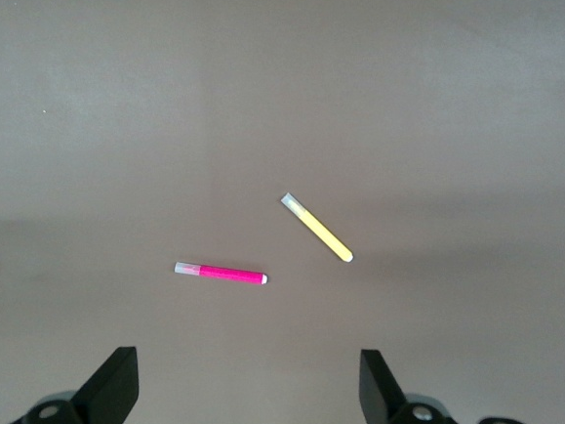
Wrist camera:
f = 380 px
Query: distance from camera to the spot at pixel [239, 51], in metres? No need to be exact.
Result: approx. 0.49 m
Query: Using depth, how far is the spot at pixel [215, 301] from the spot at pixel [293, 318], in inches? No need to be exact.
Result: approx. 5 in
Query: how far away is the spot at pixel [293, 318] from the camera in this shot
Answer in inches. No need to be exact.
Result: approx. 22 in
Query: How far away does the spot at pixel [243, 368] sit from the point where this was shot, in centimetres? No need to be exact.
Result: approx. 59 cm
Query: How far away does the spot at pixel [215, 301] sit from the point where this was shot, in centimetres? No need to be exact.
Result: approx. 56 cm
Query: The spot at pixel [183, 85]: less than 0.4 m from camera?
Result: no
